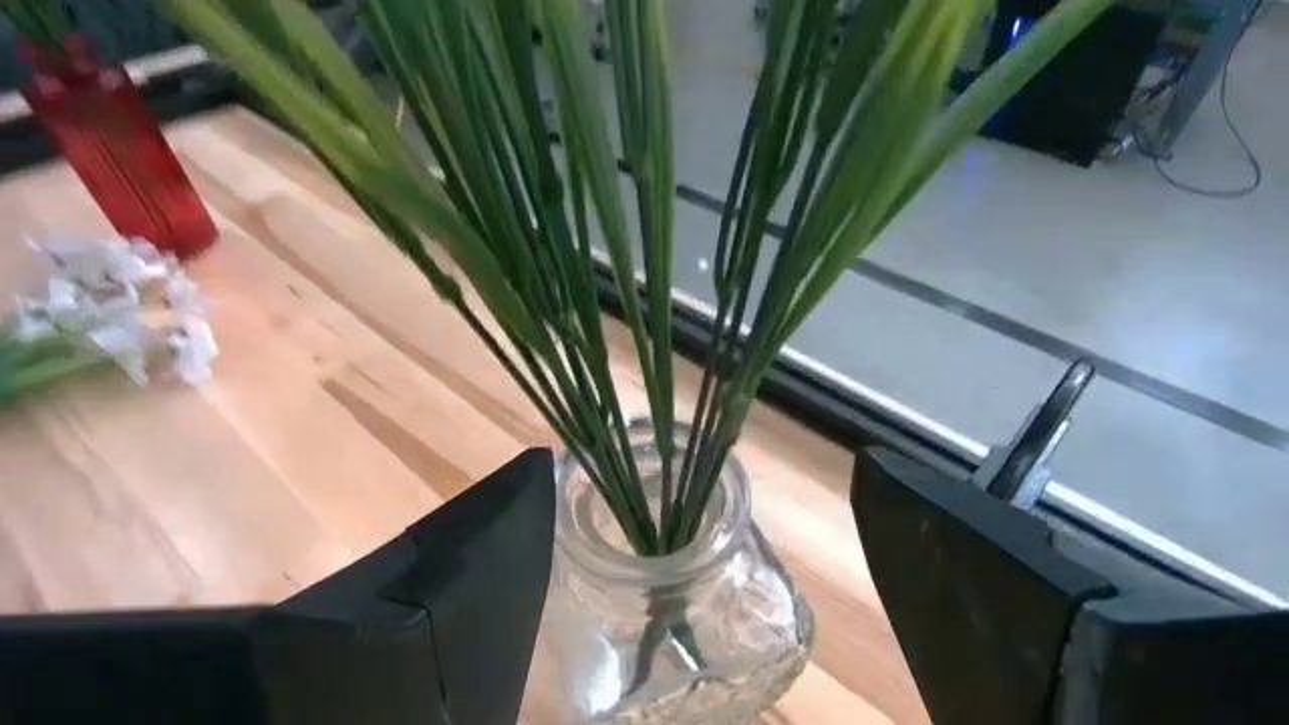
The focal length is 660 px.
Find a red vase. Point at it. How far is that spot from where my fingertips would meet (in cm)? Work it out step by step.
Where the fingertips would meet: pixel (720, 475), depth ≈ 10.9 cm
Red vase: pixel (83, 97), depth ≈ 36.0 cm
Forward = object depth - fingertip depth = 36.0 - 10.9 = 25.1 cm
Right of the fingertips ≈ -33.0 cm
Down from the fingertips ≈ -16.7 cm
Distance = √(forward² + right² + down²) = √(25.1² + (-33.0)² + (-16.7)²) = 44.7 cm
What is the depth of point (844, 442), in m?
0.318
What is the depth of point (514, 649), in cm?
8.1
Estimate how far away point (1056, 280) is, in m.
1.839
